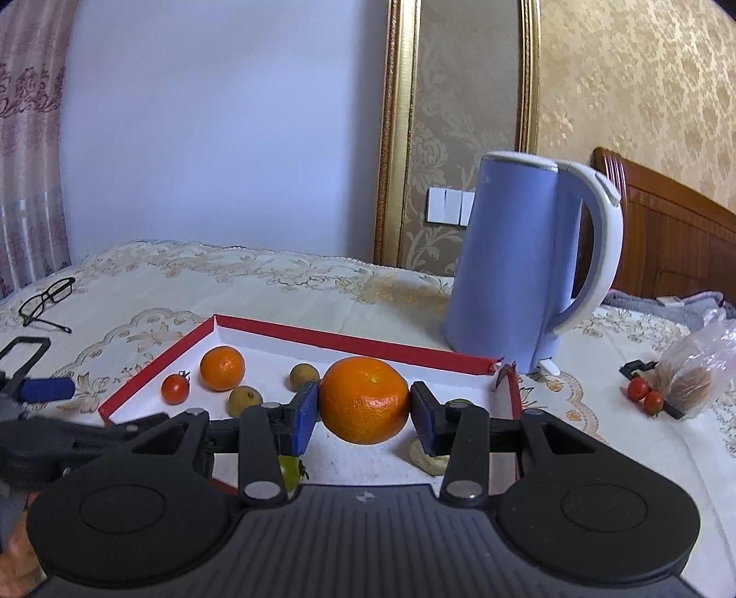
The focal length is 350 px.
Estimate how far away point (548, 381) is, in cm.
33.7
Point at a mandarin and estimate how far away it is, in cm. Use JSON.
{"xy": [364, 395], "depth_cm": 12.7}
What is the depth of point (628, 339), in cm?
42.9
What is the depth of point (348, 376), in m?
0.13
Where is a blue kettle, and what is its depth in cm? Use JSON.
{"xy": [512, 306], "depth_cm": 32.9}
